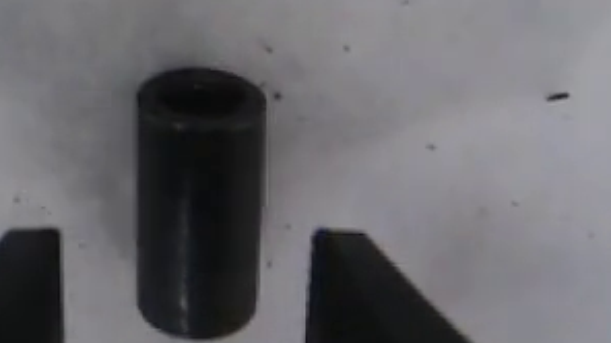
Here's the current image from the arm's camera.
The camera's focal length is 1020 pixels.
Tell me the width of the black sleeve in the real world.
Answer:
About 1.7 cm.
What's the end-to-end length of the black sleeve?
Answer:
About 3.7 cm.
